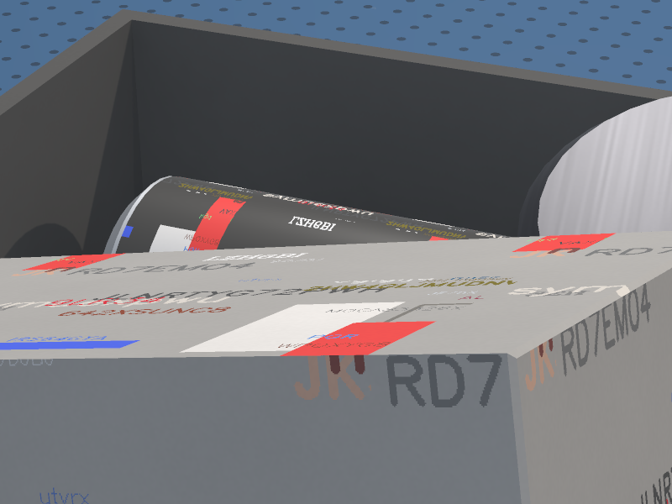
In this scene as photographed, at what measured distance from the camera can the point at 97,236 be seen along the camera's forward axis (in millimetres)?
488

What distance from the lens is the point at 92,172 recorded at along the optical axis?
48.0 cm

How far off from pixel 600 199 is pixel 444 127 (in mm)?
99

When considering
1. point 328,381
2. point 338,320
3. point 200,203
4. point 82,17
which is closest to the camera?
point 328,381

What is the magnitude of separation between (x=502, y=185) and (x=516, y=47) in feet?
0.676

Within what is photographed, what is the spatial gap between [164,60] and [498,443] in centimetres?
27.8

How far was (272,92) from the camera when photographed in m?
0.478

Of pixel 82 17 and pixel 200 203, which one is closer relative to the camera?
pixel 200 203

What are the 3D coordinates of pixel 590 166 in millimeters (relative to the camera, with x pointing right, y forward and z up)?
(49, 377, 16)

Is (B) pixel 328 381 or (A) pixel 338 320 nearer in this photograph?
(B) pixel 328 381

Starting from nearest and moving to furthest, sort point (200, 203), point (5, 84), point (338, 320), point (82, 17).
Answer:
1. point (338, 320)
2. point (200, 203)
3. point (5, 84)
4. point (82, 17)

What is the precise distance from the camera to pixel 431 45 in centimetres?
66.4

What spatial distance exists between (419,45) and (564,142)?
0.218 metres

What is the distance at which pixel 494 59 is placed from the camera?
0.653 metres

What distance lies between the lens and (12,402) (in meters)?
0.255

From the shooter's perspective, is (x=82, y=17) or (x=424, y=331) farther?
(x=82, y=17)

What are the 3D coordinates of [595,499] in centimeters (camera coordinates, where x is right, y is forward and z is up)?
(3.3, 24.6, -3.1)

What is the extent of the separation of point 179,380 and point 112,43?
247 mm

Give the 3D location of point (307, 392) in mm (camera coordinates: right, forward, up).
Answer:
(-3, 235, -17)

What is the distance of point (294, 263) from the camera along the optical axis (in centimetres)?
31.8

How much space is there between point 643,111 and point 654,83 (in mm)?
251

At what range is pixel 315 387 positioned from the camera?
23.5cm

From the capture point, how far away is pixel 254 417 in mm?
239
